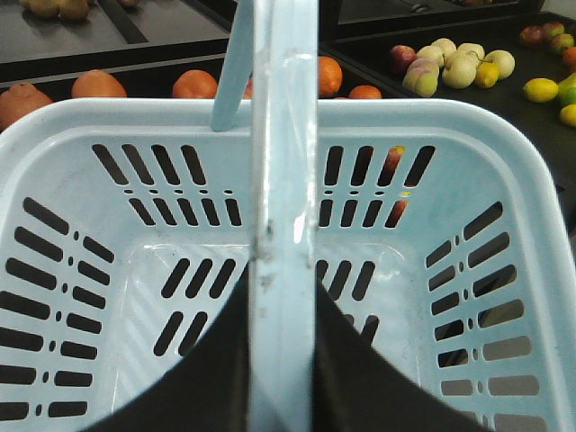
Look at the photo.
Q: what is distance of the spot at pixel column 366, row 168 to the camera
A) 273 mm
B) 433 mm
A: A
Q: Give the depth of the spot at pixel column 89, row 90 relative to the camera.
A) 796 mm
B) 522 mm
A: A
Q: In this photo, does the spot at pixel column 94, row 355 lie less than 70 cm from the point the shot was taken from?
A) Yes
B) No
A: A
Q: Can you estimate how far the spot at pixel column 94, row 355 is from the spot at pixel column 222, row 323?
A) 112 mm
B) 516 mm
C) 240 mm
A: C
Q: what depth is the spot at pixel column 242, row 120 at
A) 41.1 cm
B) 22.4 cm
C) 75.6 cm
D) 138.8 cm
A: B
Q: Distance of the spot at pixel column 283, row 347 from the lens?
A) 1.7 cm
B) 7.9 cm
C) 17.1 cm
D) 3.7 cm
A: B
